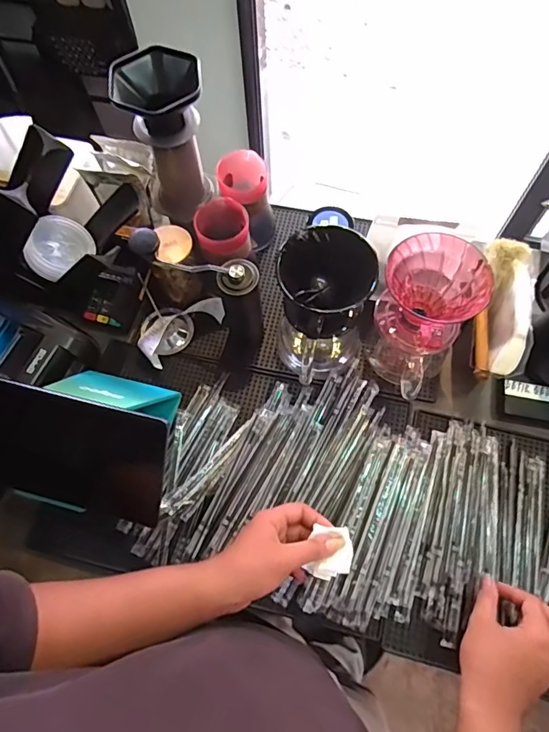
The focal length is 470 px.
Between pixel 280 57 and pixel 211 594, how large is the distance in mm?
2536

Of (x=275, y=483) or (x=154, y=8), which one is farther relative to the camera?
(x=154, y=8)

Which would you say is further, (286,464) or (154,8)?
(154,8)

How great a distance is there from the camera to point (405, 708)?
118.7cm

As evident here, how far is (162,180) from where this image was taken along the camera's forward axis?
2.142 ft

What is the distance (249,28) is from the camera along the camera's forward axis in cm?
128.0

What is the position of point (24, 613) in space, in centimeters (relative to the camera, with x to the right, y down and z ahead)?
(-19.2, 19.0, 35.9)

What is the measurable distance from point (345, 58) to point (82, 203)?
2.174 m

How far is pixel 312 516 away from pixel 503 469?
26.8cm

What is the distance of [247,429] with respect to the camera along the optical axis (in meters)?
0.607

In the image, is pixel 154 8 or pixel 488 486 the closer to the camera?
pixel 488 486

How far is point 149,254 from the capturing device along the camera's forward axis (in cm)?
56.5

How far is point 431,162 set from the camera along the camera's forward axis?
6.575 ft

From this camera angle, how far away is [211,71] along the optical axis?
1.415m

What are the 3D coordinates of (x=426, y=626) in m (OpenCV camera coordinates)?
(0.174, 0.299, 0.537)

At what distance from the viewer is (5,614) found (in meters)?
0.344

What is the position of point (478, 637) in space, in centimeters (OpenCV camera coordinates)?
(20.1, 26.8, 46.2)

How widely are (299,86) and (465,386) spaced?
2049 mm

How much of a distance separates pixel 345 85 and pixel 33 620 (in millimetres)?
2456

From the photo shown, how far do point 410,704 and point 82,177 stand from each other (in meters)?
1.391

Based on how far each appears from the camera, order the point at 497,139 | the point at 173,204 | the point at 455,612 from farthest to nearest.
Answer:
1. the point at 497,139
2. the point at 173,204
3. the point at 455,612

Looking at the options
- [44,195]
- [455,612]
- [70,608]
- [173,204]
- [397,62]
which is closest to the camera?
[70,608]

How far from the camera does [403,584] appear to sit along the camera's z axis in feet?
1.797
